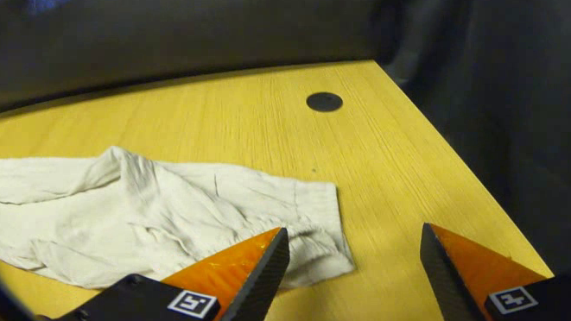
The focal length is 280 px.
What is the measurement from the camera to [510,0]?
321mm

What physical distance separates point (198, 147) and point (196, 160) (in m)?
0.023

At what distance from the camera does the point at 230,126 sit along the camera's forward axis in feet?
1.224

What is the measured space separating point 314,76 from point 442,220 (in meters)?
0.348

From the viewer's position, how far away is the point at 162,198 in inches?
10.74

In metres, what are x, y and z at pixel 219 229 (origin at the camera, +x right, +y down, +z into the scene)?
(-0.062, 0.071, 0.242)

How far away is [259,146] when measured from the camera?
34.1cm

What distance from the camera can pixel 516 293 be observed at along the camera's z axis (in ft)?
0.188

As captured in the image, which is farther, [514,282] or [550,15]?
[550,15]

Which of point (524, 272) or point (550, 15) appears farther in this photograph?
point (550, 15)

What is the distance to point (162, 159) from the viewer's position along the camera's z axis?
332mm

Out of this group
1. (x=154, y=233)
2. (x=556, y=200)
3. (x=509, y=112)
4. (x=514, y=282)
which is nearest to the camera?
(x=514, y=282)

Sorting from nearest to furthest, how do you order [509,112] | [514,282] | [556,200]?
[514,282] → [556,200] → [509,112]

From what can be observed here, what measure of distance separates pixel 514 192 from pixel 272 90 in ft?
1.838

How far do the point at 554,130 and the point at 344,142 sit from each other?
0.410 m

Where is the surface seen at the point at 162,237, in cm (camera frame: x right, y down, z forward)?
(-11.8, 8.4, 23.4)

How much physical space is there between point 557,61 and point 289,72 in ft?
1.650

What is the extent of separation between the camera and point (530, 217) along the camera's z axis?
0.414 m

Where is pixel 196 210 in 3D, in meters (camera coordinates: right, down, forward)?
(-0.089, 0.057, 0.260)

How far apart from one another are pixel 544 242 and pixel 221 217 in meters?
0.628

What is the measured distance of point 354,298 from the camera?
0.198 meters

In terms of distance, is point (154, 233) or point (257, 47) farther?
point (257, 47)

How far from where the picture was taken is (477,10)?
0.412 metres
